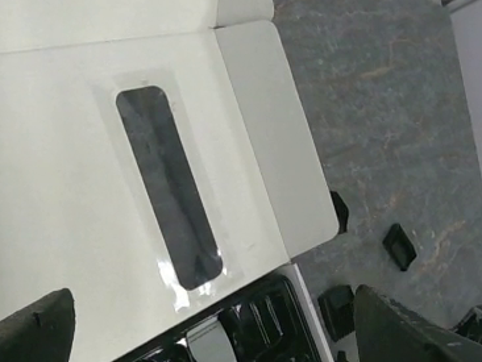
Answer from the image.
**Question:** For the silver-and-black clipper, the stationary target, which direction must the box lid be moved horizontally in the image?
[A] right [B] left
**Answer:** A

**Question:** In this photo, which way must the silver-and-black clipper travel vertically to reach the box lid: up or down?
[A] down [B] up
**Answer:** B

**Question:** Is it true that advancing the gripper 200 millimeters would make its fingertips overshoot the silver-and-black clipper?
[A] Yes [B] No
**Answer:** A

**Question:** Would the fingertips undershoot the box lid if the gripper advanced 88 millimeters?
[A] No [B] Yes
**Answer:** B

